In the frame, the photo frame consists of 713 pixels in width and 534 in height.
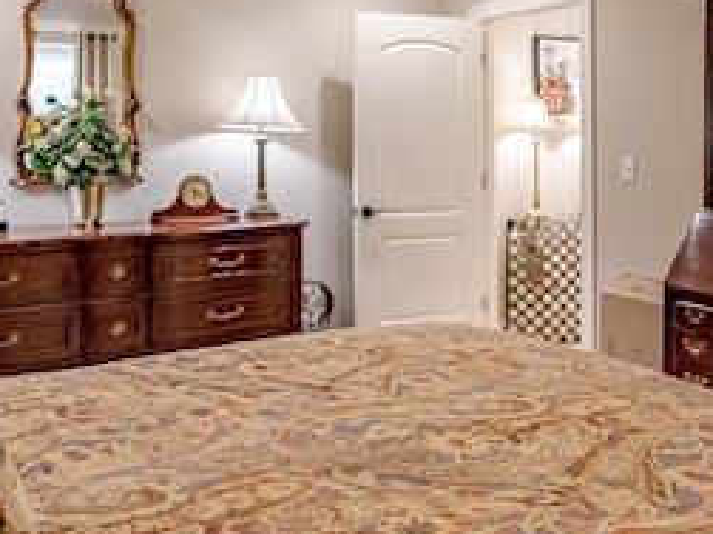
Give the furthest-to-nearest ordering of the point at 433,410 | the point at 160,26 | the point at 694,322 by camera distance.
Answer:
the point at 160,26, the point at 694,322, the point at 433,410

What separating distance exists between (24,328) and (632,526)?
2.95 metres

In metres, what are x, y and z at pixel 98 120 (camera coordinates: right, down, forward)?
(-1.19, -0.69, 4.05)

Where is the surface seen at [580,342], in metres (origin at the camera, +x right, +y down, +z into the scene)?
(1.28, 0.41, 5.01)

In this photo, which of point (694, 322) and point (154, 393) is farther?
point (694, 322)

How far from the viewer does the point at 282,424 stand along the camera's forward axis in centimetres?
182

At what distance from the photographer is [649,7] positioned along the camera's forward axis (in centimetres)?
412

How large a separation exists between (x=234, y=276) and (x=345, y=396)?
2.25m

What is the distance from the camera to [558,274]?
5472mm

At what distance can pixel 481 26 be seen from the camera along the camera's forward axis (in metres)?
5.08

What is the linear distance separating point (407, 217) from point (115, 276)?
1.76 m

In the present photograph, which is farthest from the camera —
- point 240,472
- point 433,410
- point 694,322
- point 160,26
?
point 160,26

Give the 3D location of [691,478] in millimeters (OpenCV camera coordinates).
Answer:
(570, 353, 1515)

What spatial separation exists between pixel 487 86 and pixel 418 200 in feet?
2.72

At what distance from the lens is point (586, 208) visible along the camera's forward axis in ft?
15.0

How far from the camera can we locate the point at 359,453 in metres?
1.65

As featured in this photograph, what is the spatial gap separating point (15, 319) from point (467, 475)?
2.64 metres

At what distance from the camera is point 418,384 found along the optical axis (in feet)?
6.85

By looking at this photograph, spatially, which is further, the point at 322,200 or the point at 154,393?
the point at 322,200

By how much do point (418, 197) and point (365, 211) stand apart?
0.36 metres

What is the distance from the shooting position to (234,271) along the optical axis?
4.17 meters

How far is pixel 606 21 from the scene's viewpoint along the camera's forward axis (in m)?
4.36
